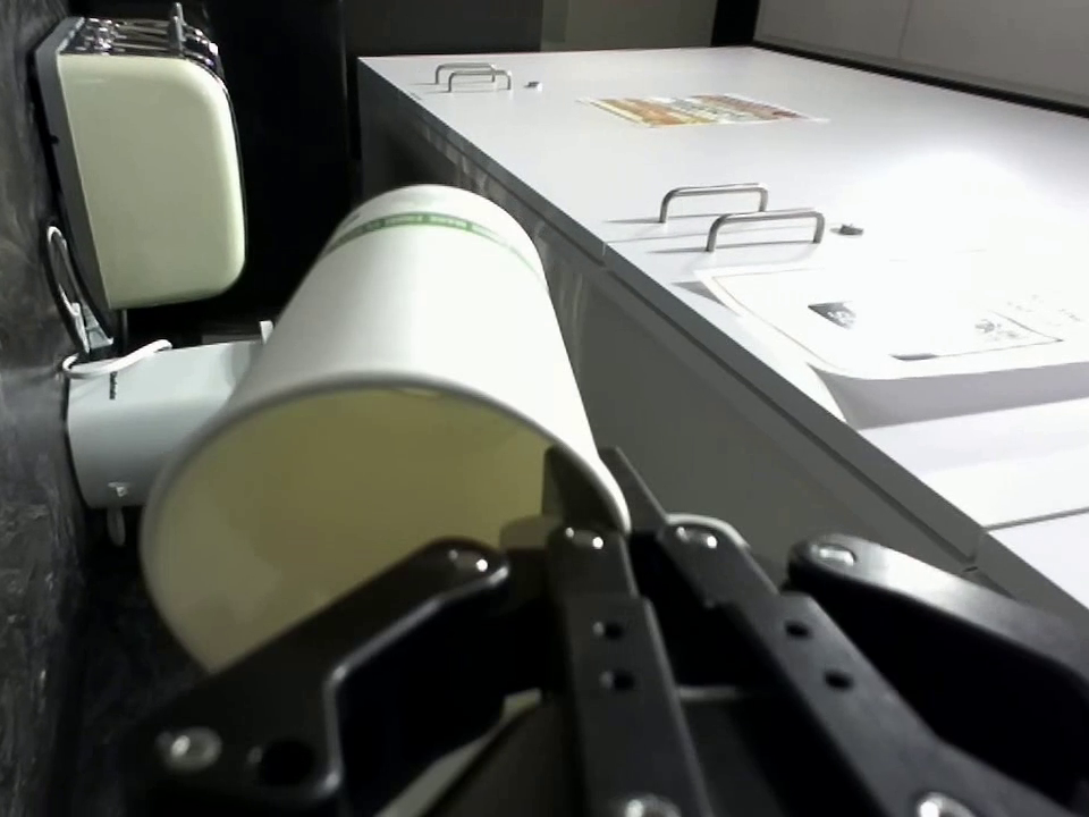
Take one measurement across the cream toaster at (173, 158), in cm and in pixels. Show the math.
Actual span ≈ 17.7 cm
Opposite edges: (57, 182), (238, 145)
Apparent span = sqrt((238 - 57)^2 + (182 - 145)^2) = 185 px
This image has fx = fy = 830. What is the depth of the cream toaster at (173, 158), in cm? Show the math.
Distance from the camera = focal length * actual span / apparent span = 830 * 17.7 / 185 = 79.4 cm
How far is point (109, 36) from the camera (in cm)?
84.0
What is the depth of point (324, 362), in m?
0.14
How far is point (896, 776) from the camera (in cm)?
7.2
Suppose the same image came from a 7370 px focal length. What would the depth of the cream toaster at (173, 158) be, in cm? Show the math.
Distance from the camera = focal length * actual span / apparent span = 7370 * 17.7 / 185 = 705.1 cm
